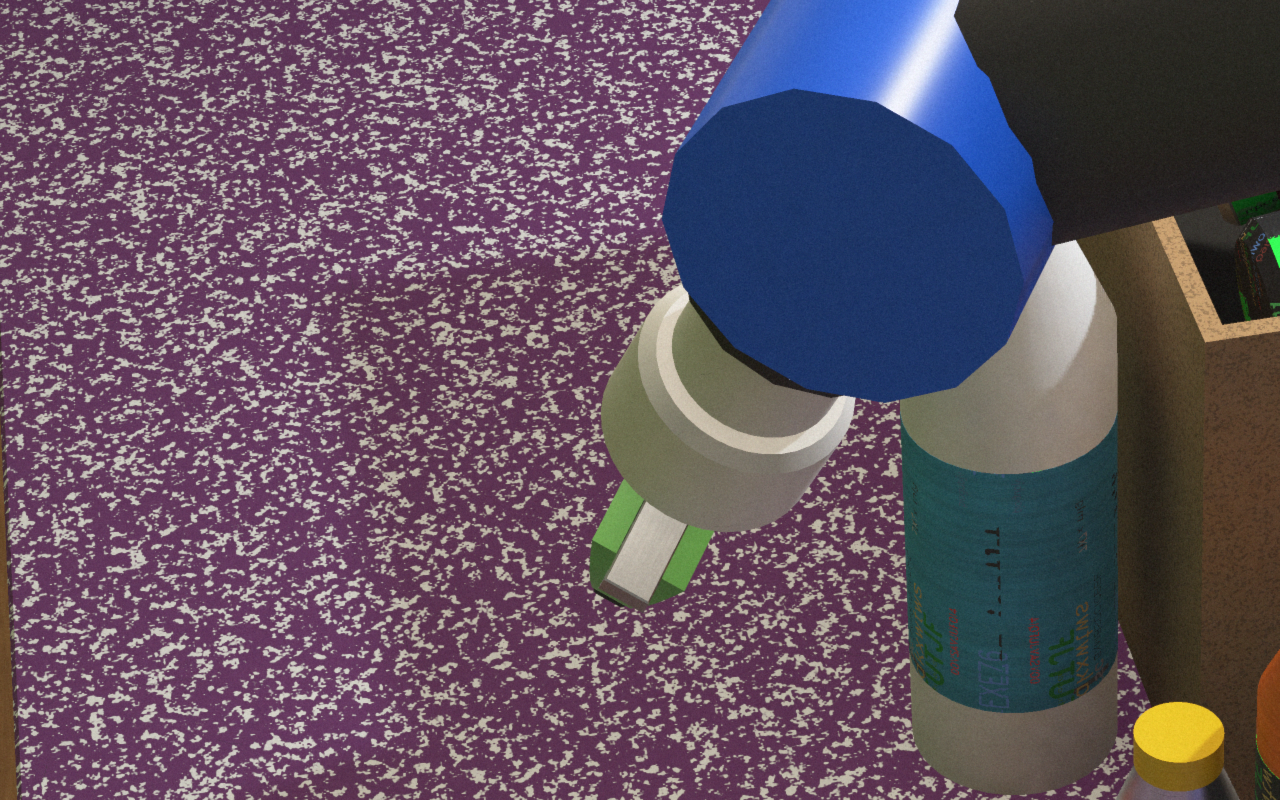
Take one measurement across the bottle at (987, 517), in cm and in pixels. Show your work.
Real size ≈ 7.5 cm
Opposite edges: (904, 519), (1117, 516)
Size in the image = √((1117 - 904)² + (519 - 516)²) = 213 px
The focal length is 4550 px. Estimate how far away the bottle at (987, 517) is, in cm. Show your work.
Distance from the camera = focal length × real size / size in the image = 4550 × 7.5 / 213 = 160.2 cm
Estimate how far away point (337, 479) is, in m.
1.828
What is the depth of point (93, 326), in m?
1.921
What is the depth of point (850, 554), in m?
1.770
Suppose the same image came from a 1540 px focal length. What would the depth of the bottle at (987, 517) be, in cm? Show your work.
Distance from the camera = focal length × real size / size in the image = 1540 × 7.5 / 213 = 54.2 cm
